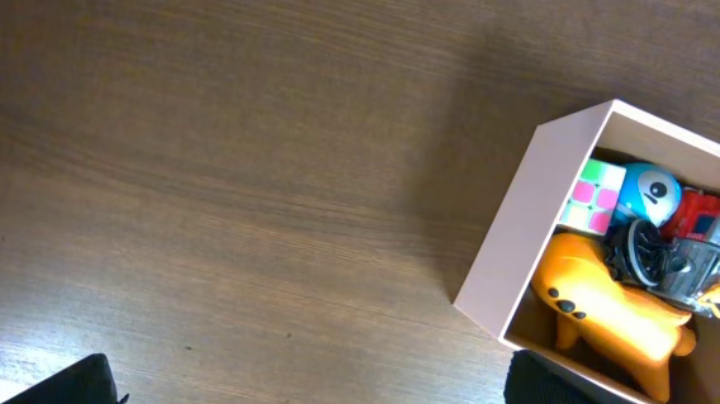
true width of the blue ball at (650, 188): 1.8 inches
camera-to-orange toy animal at (628, 323) distance: 12.7 inches
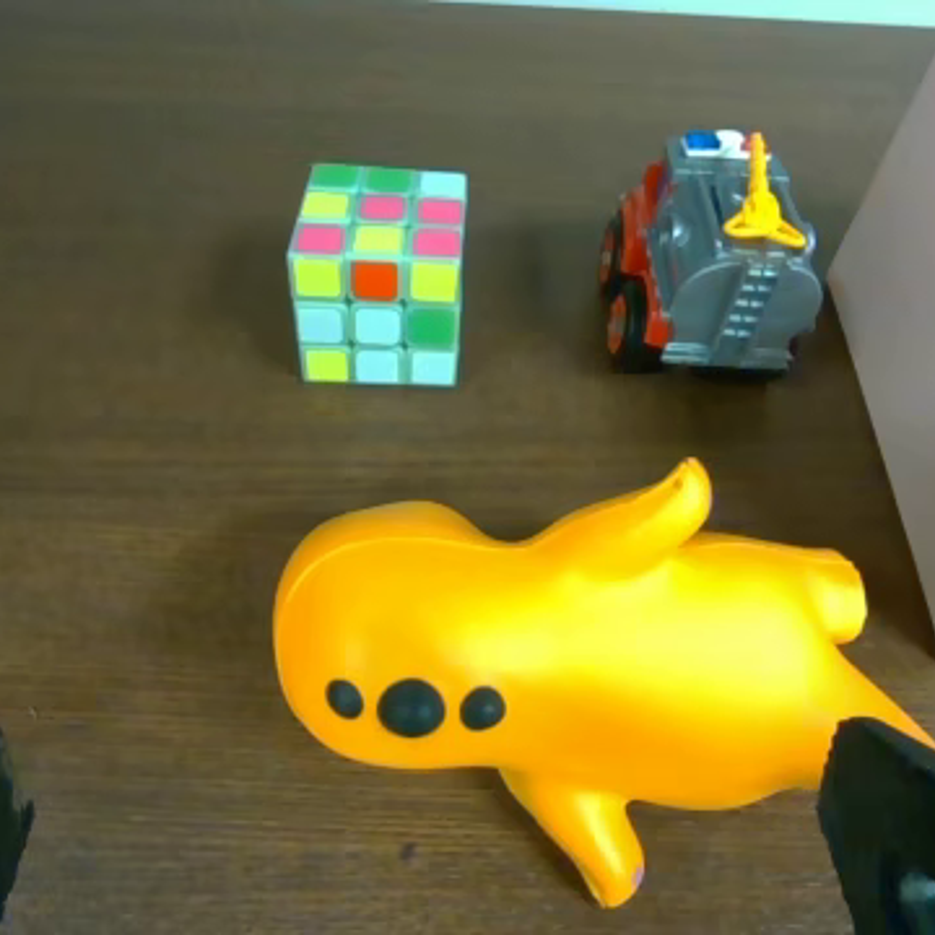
true width of the pastel puzzle cube at (372, 258): 2.1 inches
camera-to-pastel puzzle cube at (372, 258) distance: 10.3 inches
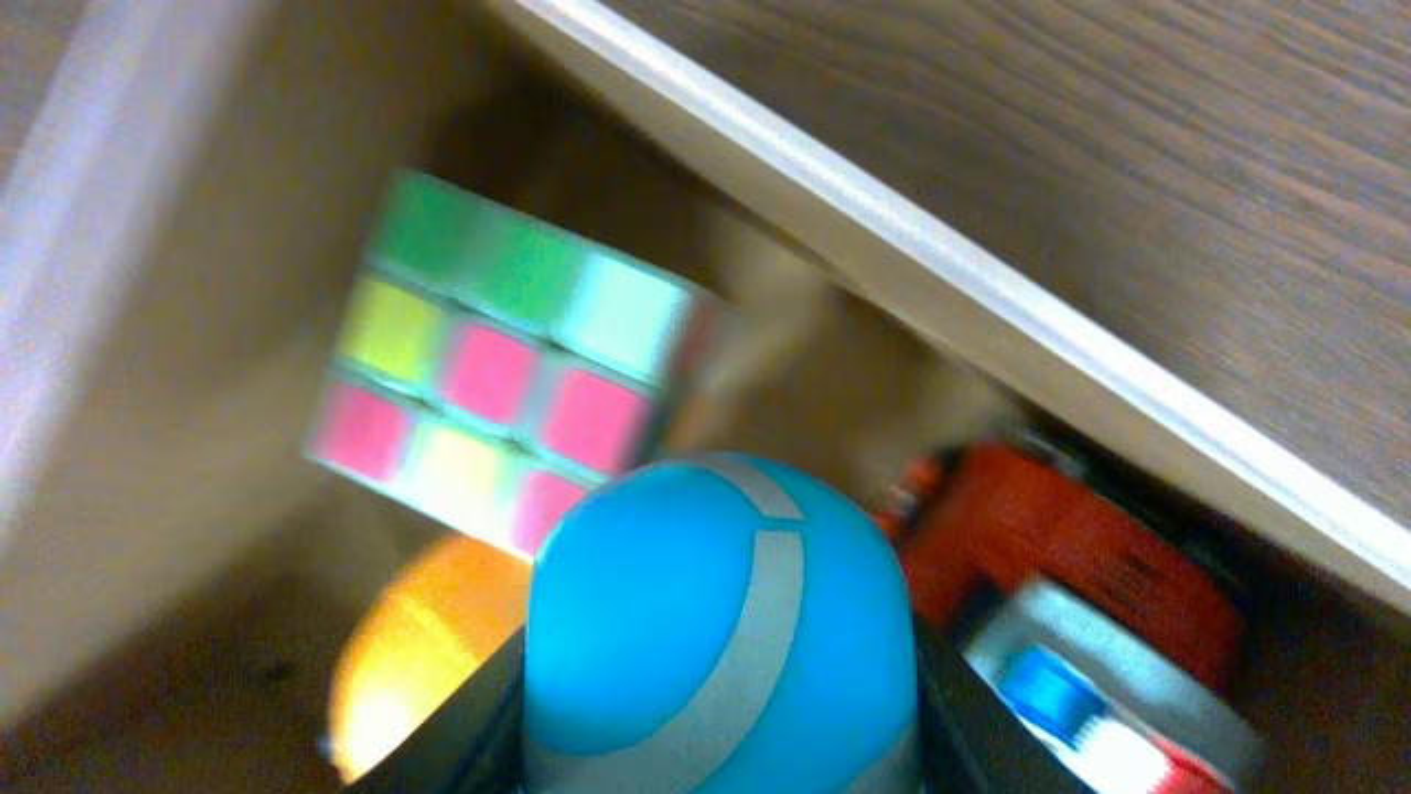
camera-to-blue ball at (722, 653) distance: 2.7 inches
